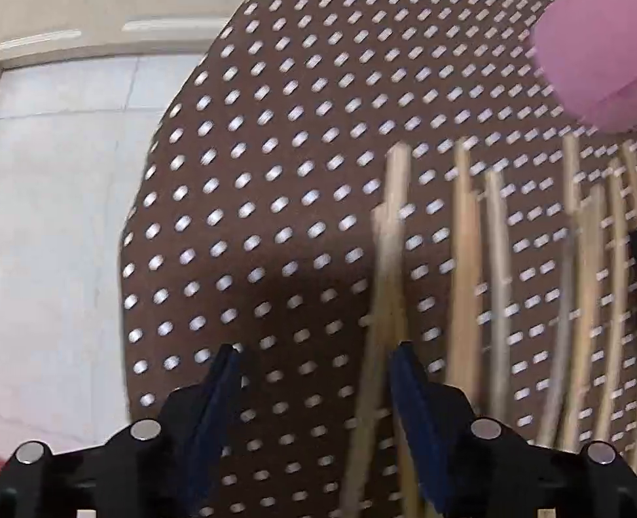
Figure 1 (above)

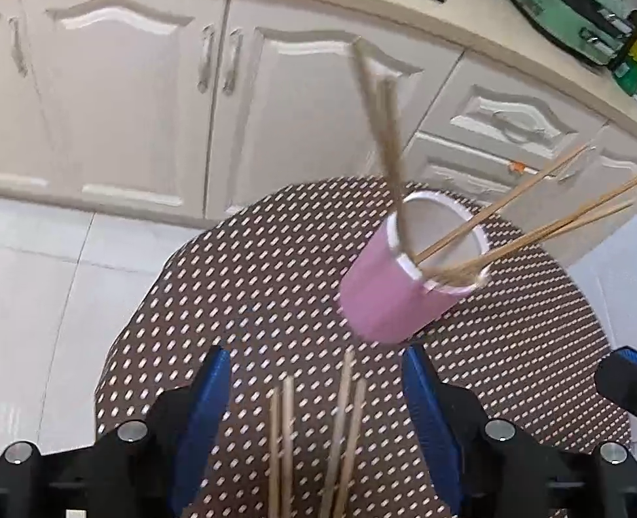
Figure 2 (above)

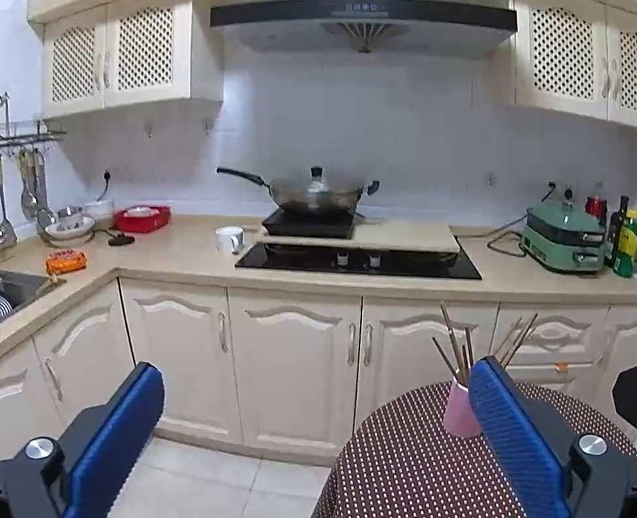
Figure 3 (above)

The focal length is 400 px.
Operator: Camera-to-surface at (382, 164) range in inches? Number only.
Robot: 60.6
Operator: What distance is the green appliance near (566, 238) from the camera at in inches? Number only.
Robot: 43.7
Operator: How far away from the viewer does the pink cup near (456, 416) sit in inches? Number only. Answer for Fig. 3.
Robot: 24.9
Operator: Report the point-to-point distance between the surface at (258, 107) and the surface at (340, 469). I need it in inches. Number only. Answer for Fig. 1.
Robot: 5.0
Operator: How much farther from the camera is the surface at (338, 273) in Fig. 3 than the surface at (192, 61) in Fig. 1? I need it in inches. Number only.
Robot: 12.2
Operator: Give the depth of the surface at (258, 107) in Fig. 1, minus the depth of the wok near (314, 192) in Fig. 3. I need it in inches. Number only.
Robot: -43.3
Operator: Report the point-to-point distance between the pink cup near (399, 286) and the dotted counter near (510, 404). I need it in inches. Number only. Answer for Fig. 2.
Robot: 7.6
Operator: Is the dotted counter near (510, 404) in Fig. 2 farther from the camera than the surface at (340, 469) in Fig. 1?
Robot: Yes
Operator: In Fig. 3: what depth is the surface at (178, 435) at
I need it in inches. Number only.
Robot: 56.1
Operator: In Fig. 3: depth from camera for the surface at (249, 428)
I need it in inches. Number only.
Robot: 53.0
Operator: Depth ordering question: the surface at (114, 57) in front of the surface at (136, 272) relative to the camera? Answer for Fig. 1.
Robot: No
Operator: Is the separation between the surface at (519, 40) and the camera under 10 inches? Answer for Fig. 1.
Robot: Yes
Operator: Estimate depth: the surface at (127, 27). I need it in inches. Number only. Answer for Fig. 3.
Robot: 47.0
